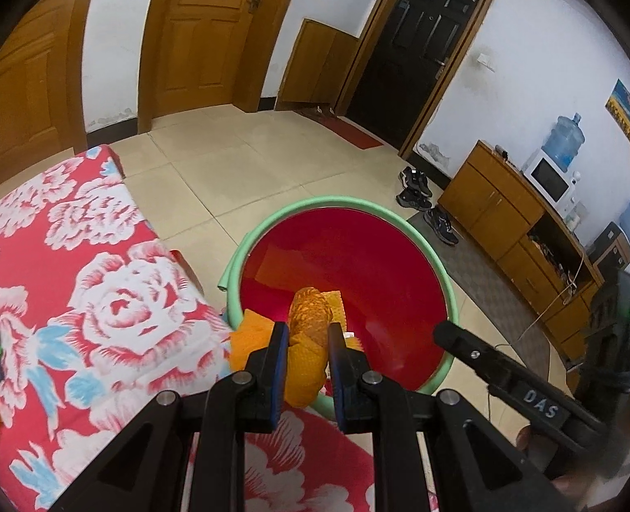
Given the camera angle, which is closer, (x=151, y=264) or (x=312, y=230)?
(x=151, y=264)

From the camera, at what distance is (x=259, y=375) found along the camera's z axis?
0.077 meters

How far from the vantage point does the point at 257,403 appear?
6.6 centimetres

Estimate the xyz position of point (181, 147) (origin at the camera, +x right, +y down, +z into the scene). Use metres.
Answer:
(-0.758, -0.629, 1.205)

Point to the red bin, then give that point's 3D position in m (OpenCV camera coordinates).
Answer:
(442, 277), at (0.151, 0.024, 0.273)

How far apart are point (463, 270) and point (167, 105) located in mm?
2235

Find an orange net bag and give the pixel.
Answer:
[308,322]

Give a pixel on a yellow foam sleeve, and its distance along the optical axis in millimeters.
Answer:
(338,302), 431 millimeters

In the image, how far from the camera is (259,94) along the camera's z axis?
168.3 cm

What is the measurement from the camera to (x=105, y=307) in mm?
122

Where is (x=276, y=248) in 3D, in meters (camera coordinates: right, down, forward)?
(-0.045, -0.009, 0.299)

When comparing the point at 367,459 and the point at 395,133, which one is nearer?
the point at 367,459

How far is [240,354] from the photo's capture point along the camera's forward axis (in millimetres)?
121

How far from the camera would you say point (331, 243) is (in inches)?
13.66

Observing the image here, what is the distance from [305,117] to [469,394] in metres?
2.277

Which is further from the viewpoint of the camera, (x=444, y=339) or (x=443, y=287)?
(x=443, y=287)

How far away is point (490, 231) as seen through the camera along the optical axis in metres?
1.326

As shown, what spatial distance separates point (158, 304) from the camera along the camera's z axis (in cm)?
13.9

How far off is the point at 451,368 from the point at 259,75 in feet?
7.149

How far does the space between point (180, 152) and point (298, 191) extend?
702 mm

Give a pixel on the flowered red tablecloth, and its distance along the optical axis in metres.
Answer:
(108,306), 0.124 metres
